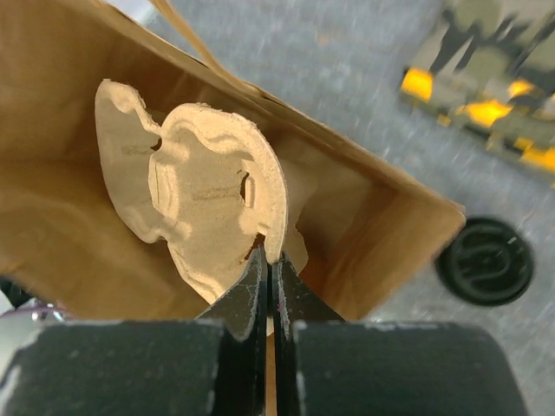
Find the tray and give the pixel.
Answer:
[209, 195]

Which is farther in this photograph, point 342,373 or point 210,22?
point 210,22

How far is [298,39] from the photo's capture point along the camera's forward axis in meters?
0.503

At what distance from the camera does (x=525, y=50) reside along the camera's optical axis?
0.397 meters

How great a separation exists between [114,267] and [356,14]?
47.2 centimetres

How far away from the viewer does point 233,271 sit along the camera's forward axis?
0.596 ft

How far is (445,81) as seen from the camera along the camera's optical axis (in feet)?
1.340

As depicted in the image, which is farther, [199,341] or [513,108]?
[513,108]

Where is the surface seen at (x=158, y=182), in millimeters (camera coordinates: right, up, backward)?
(-68, 15, -197)

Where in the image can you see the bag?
(373, 225)

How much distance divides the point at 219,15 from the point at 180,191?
461 mm

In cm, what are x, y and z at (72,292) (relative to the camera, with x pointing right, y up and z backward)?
(-12.1, -5.0, -19.9)

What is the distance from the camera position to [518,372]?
0.389 metres

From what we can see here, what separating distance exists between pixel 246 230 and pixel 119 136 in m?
0.132

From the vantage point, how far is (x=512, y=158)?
0.410m

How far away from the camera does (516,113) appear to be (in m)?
0.389

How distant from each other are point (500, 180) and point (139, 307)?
43.2cm

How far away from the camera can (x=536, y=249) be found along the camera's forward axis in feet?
1.316

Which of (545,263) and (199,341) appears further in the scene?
(545,263)
